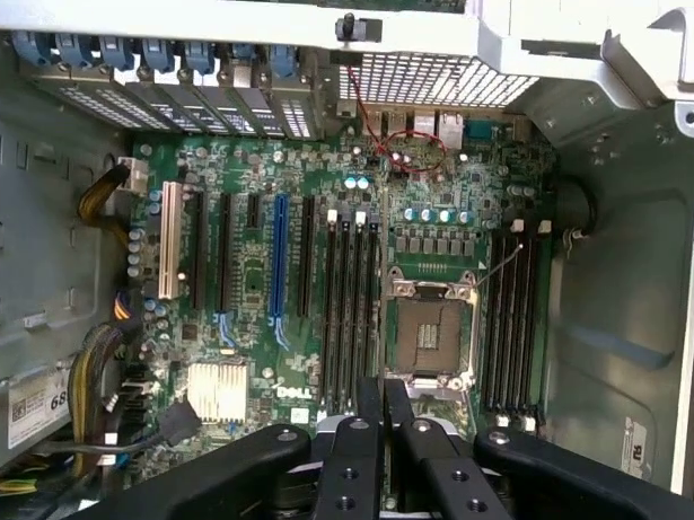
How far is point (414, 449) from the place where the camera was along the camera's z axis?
9.8 centimetres

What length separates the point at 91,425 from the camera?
259 mm

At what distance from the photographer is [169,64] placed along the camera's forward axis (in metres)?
0.215

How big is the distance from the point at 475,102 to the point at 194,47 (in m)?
0.172

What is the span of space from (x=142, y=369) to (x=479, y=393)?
0.846 feet

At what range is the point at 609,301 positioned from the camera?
270 millimetres

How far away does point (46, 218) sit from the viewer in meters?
0.250

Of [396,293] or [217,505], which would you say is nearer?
[217,505]

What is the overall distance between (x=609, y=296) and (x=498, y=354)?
0.319ft

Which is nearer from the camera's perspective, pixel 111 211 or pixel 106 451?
pixel 106 451

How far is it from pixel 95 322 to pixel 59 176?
0.338ft

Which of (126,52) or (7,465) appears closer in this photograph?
(126,52)

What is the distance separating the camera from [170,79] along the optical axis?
0.737 feet

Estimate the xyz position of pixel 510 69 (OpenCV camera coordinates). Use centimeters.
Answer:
(7.3, -8.5, 19.8)

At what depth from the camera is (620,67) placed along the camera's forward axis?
19.8cm

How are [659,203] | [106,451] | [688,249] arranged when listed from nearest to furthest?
[688,249] < [659,203] < [106,451]

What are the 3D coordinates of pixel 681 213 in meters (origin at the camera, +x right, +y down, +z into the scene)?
(0.160, -0.022, 0.212)

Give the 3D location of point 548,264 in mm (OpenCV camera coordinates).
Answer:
(154, 4, 339)

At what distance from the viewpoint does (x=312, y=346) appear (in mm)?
339

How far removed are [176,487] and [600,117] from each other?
0.243 metres

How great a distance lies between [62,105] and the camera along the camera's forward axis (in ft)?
0.843

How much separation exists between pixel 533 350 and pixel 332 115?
0.233 meters

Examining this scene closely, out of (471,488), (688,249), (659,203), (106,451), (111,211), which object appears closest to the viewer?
(471,488)
